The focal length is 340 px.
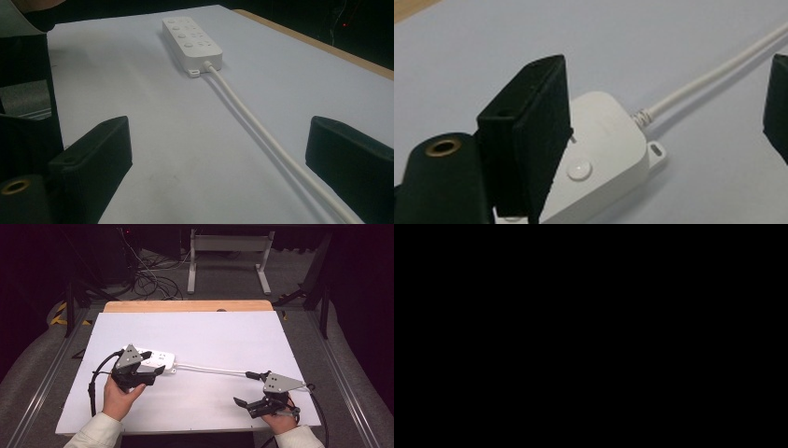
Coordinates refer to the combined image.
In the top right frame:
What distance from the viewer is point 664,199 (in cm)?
22.6

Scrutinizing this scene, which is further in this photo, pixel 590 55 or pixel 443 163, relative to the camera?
pixel 590 55

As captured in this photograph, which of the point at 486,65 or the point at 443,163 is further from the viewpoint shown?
the point at 486,65

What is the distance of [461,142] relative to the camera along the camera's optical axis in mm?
80

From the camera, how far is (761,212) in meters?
0.208

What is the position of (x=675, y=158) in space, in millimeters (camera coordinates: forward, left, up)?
(242, -61, -33)

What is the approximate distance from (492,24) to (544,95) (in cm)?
30.8

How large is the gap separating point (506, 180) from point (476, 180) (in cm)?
1.5

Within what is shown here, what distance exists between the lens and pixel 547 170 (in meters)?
0.093

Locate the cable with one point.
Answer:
(782,30)

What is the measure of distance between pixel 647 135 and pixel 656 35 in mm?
113

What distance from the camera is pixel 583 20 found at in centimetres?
35.2

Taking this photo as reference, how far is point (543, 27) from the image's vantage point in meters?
0.355

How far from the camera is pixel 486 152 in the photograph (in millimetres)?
80

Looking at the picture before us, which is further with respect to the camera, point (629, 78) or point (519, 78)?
point (629, 78)

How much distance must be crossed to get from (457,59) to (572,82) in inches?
4.78

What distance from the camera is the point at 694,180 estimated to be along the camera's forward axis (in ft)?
0.752

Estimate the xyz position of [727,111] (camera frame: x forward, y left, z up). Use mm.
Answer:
(256, -107, 0)
